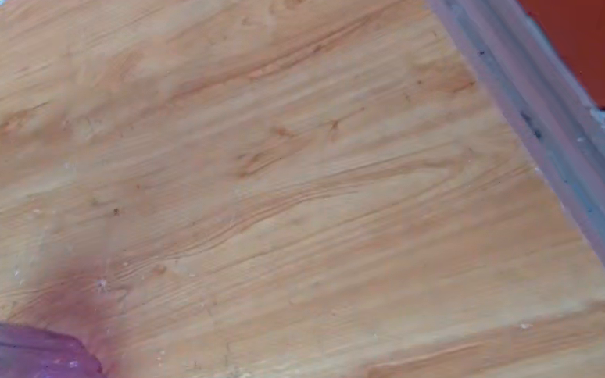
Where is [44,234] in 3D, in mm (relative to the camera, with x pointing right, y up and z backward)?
(-211, -35, -403)

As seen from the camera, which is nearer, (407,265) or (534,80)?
(407,265)

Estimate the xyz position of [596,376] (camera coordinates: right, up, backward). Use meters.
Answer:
(0.157, -0.104, -0.373)

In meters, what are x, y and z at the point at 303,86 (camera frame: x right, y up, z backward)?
(-0.004, 0.077, -0.460)

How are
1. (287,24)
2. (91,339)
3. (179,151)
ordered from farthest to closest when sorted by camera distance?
(287,24), (179,151), (91,339)

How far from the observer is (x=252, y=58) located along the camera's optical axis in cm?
47.3

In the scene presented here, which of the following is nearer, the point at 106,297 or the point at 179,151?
the point at 106,297

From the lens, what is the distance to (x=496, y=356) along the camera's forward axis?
37.6 centimetres

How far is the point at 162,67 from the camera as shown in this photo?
1.550 ft

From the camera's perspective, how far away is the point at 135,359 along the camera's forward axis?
36.3 cm

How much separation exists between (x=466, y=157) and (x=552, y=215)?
0.198 ft

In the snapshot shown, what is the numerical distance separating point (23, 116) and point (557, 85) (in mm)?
442

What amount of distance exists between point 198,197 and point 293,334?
12.2 centimetres

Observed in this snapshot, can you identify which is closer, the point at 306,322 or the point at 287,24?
the point at 306,322

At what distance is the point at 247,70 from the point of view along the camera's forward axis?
468mm

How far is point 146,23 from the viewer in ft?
1.620

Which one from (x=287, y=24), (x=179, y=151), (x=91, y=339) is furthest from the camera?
(x=287, y=24)

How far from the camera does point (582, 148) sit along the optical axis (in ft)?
1.575

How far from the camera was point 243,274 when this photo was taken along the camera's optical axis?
39.3 cm

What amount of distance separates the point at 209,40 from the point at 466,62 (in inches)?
7.82

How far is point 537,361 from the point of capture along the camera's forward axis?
0.376 m

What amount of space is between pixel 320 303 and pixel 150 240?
13.3 cm

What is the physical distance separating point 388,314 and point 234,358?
0.104 m
